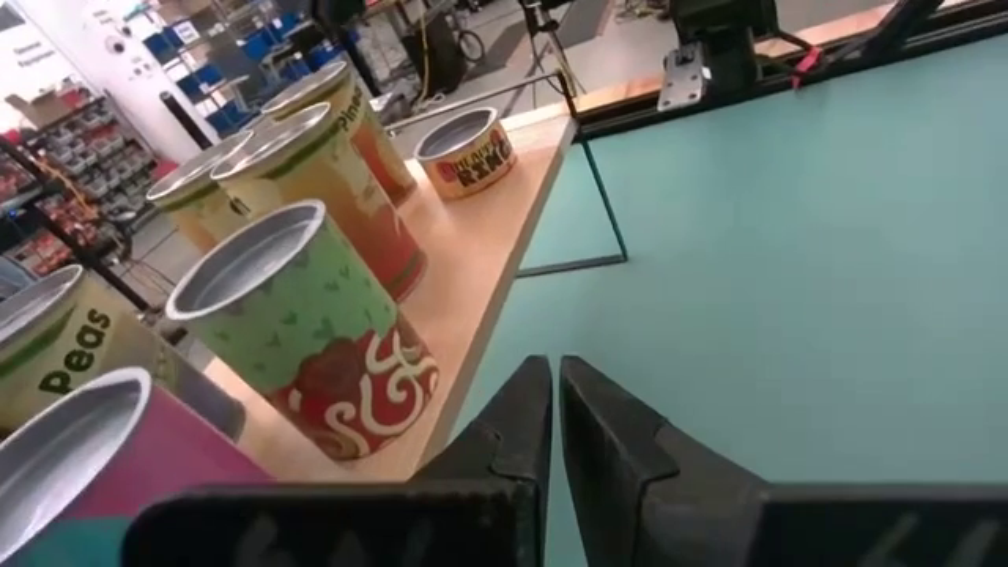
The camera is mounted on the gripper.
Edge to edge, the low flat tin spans 6.0 cm.
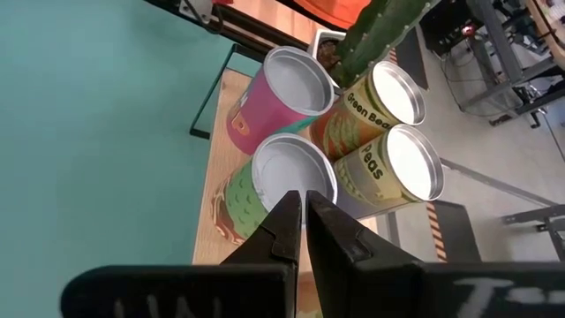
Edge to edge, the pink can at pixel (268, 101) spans 5.2 cm.
